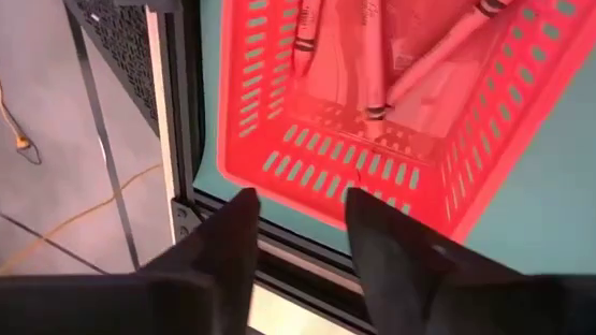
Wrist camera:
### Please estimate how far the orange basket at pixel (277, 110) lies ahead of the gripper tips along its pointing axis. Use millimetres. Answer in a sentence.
To be level with the orange basket at pixel (277, 110), the gripper must still advance 103 millimetres.

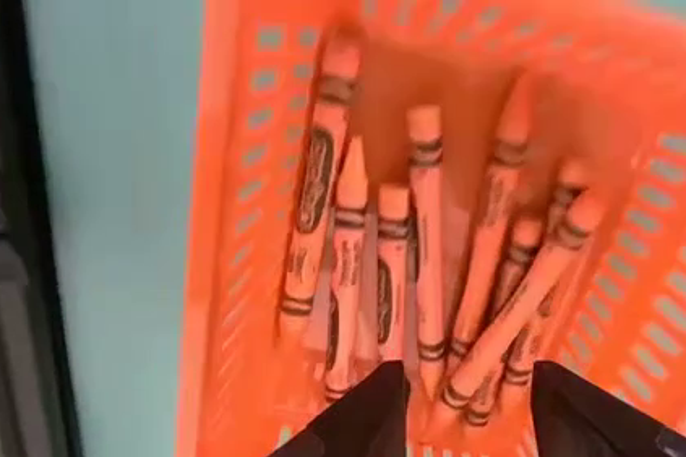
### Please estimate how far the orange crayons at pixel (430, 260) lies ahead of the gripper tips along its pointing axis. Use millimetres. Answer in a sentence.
To be level with the orange crayons at pixel (430, 260), the gripper must still advance 45 millimetres.

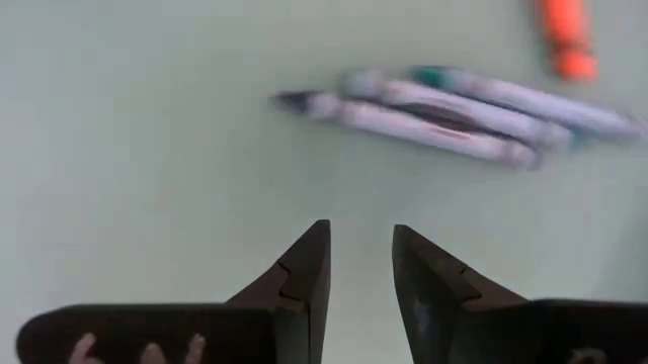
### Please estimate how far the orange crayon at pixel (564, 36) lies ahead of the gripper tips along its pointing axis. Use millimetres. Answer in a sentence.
To be level with the orange crayon at pixel (564, 36), the gripper must still advance 25 millimetres.

